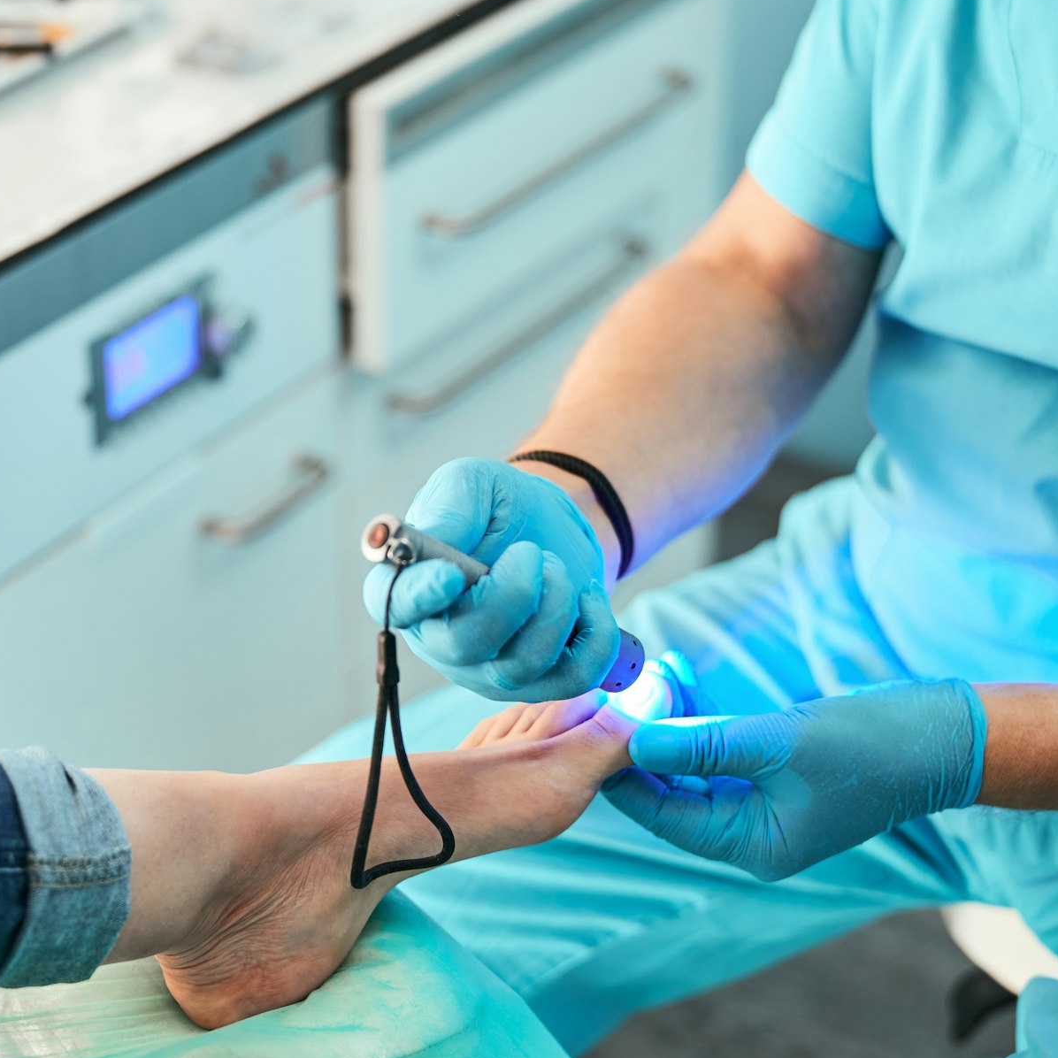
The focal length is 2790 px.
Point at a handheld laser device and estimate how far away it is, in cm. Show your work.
Pixel: (424, 548)
Edge pixels: (367, 524), (640, 669)
Apparent size = √((640 - 367)² + (669 - 524)²) = 309 px
Real size ≈ 12.1 cm
Distance from the camera = focal length · real size / apparent size = 2790 · 12.1 / 309 = 109.3 cm
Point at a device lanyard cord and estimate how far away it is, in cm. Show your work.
Pixel: (404, 770)
Edge pixels: (394, 872), (397, 564)
Apparent size = √((397 - 394)² + (872 - 564)²) = 308 px
Real size ≈ 13.0 cm
Distance from the camera = focal length · real size / apparent size = 2790 · 13.0 / 308 = 117.8 cm
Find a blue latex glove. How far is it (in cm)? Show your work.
Pixel: (804, 773)
Edge pixels: (620, 808), (985, 741)
Apparent size = √((985 - 620)² + (808 - 741)²) = 371 px
Real size ≈ 16.0 cm
Distance from the camera = focal length · real size / apparent size = 2790 · 16.0 / 371 = 120.3 cm
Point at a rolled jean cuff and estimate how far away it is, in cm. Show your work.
Pixel: (65, 870)
Edge pixels: (57, 759), (68, 982)
Apparent size = √((68 - 57)² + (982 - 759)²) = 223 px
Real size ≈ 8.8 cm
Distance from the camera = focal length · real size / apparent size = 2790 · 8.8 / 223 = 110.1 cm
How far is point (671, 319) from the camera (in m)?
1.40
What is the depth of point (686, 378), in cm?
138.2
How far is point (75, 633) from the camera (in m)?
1.56
